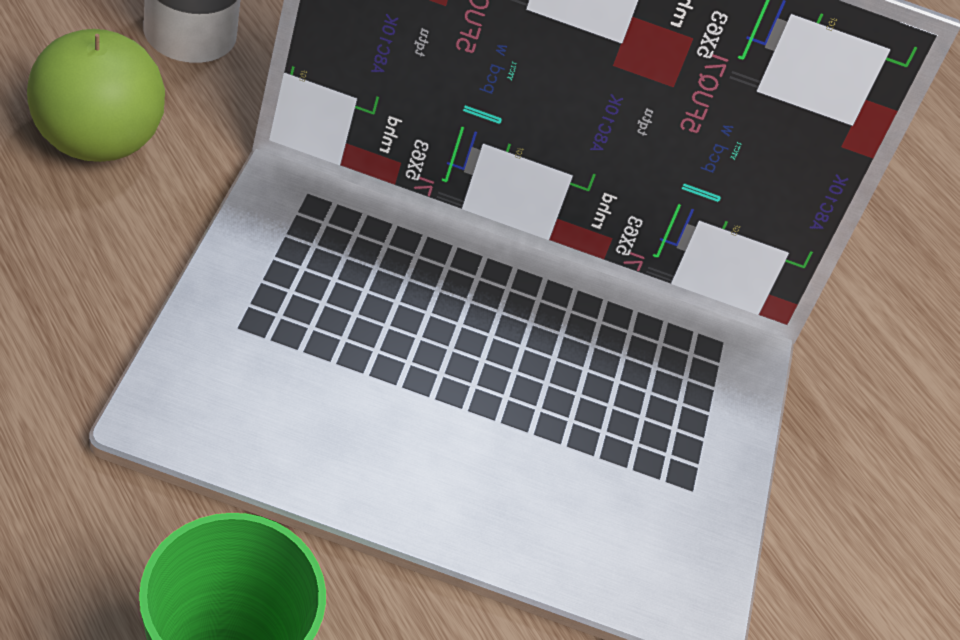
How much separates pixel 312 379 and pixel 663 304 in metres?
0.22

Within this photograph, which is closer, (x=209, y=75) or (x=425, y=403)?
(x=425, y=403)

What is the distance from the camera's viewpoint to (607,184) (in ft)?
2.64

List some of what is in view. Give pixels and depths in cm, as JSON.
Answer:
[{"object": "laptop", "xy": [528, 289], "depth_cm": 81.6}]

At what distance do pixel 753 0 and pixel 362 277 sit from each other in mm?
264

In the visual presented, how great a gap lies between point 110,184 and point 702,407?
0.37 metres

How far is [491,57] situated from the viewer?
2.550 ft

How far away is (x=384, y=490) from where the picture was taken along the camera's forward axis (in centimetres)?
71.1

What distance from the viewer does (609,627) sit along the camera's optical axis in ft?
2.26

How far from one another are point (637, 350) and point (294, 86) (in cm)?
25.3

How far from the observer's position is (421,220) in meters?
0.83

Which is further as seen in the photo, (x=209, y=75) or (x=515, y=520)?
(x=209, y=75)

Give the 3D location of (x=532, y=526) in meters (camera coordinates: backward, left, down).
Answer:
(-0.717, -0.027, 0.107)

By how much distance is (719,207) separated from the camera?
79.9 cm

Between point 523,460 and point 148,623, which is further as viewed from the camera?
point 523,460

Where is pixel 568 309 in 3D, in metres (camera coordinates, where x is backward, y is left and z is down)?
(-0.814, -0.052, -0.006)

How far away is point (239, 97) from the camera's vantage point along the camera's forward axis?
0.88m

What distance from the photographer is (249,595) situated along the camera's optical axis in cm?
62.3
